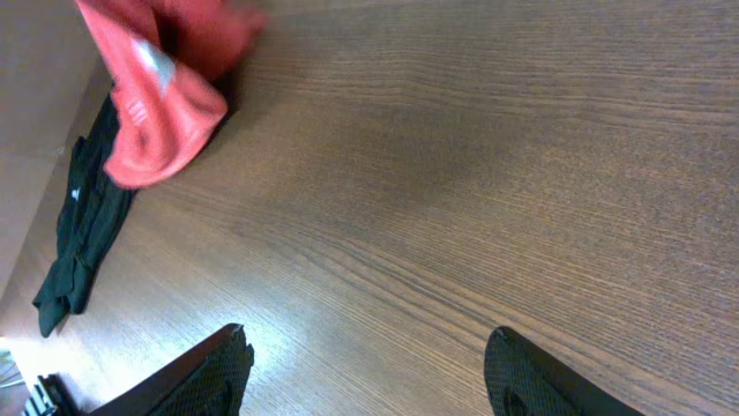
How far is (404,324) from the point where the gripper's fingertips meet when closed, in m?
0.200

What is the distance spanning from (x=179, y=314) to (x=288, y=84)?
29.7 centimetres

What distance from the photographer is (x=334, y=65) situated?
0.400 metres

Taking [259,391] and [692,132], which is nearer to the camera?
[692,132]

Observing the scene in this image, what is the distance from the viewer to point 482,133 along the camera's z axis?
0.290 m

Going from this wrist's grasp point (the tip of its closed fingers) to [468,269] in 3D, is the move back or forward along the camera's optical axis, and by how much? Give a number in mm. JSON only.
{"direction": "forward", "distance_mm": 174}

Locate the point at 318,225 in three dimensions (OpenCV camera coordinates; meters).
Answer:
(-0.045, 0.018, 0.355)

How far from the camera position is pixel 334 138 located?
37.3 centimetres

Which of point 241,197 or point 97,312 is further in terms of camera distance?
point 97,312

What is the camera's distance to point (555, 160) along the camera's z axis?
0.839 feet

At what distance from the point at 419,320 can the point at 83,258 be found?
564 mm

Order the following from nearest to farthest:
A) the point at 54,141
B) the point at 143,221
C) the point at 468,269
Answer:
the point at 468,269 → the point at 143,221 → the point at 54,141

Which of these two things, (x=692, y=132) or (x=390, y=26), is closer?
(x=692, y=132)

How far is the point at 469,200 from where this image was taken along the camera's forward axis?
282mm

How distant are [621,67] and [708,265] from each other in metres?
0.134

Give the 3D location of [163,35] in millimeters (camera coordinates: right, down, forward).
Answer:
(-247, -209, 452)

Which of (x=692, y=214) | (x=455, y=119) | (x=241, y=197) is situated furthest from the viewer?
(x=241, y=197)

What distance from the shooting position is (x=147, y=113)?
1.411 feet

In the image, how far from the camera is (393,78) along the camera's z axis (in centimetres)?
35.2

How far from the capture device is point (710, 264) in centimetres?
20.0

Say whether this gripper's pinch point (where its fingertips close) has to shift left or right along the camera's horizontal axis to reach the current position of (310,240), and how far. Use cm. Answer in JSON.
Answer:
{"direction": "left", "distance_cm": 5.3}

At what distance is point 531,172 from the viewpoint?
10.34 inches

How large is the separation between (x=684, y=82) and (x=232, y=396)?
0.292 m

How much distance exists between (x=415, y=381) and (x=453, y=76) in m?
0.244

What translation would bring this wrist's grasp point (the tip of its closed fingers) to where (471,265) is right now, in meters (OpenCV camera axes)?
(0.076, 0.007, 0.174)

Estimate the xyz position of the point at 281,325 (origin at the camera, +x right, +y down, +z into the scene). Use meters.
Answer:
(-0.079, 0.110, 0.350)

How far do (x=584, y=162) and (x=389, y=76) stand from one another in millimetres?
189
